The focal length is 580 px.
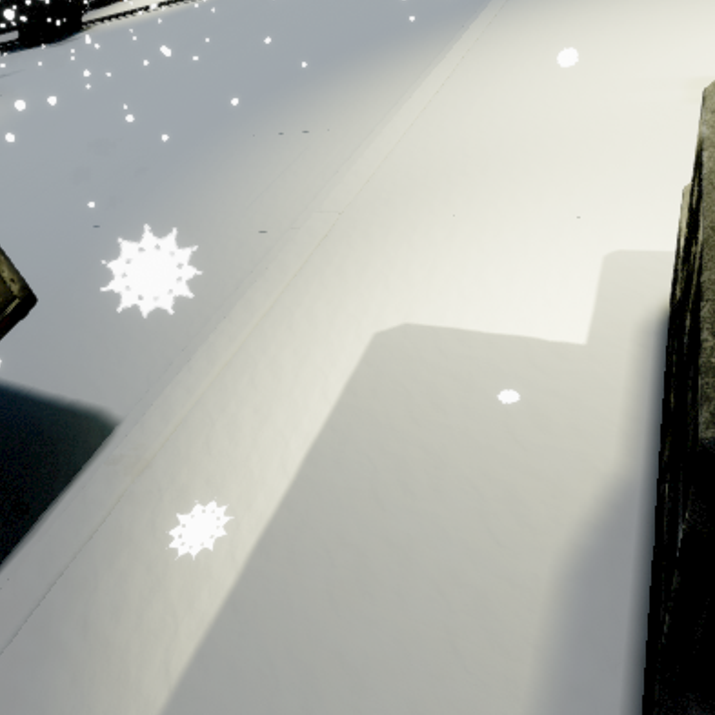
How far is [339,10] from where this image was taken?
16.0m

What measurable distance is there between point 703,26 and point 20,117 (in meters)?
16.4

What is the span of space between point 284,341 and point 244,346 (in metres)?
0.36

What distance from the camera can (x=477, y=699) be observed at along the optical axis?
2.79m

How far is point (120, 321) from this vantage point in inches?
238

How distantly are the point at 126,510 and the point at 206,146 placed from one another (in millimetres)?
7631

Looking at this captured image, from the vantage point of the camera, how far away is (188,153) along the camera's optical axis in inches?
378

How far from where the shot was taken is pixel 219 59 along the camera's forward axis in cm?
1482

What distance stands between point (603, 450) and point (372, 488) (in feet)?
4.30

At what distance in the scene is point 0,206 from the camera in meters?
9.74

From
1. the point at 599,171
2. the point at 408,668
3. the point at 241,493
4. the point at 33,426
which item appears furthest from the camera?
the point at 599,171

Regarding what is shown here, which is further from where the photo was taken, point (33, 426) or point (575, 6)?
point (575, 6)

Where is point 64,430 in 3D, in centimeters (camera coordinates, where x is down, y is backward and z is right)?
(63, -491, -259)

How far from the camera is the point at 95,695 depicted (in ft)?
9.91

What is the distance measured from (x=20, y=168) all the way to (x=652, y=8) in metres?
12.0

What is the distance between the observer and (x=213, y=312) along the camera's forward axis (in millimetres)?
5815

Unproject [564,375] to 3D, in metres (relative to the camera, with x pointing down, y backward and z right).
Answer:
(0.09, -4.03, 1.30)

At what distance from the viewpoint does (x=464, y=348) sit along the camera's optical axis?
4373mm

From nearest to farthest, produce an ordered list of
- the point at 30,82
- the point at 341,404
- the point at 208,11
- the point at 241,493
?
the point at 241,493 < the point at 341,404 < the point at 30,82 < the point at 208,11

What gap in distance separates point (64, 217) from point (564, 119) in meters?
7.33

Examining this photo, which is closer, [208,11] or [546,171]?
[546,171]

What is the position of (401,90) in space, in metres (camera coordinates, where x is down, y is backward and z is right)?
(-4.56, -9.62, 0.72)

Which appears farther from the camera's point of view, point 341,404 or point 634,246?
point 634,246
